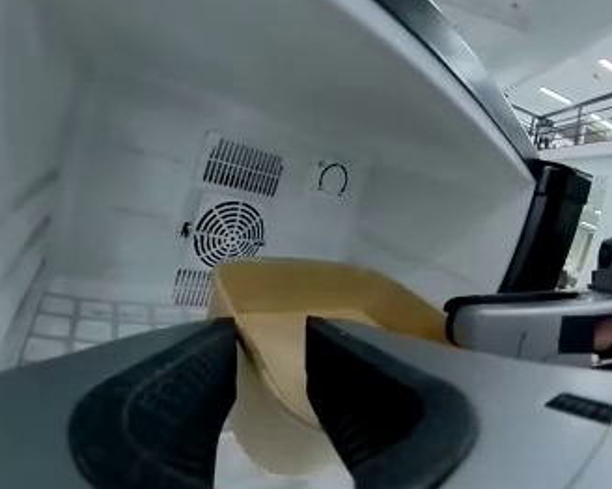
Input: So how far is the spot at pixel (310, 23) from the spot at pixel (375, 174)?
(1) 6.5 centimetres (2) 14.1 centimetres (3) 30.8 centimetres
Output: 3
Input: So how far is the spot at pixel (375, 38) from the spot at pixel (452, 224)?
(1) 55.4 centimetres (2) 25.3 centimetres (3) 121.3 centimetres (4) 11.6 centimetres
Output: 2
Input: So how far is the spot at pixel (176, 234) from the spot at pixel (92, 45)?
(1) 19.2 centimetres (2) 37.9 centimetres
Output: 1
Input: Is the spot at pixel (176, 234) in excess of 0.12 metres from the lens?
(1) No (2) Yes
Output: 2
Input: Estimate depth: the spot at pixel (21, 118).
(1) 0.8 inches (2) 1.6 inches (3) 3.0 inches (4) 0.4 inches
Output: 3
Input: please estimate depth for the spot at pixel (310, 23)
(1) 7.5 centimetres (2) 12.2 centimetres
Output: 1
